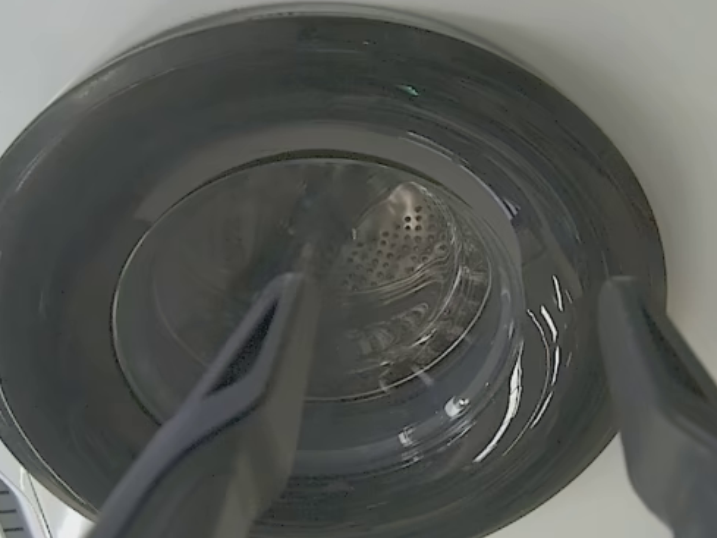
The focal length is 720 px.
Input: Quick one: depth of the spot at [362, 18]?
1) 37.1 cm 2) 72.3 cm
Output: 1
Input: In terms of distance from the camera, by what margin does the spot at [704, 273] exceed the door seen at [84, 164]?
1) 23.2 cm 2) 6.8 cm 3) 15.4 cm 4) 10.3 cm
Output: 4
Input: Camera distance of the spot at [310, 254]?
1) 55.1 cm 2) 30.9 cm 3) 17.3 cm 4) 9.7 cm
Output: 1
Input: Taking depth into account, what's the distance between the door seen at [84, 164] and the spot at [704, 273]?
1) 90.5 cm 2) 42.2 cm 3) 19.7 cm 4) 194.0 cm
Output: 2
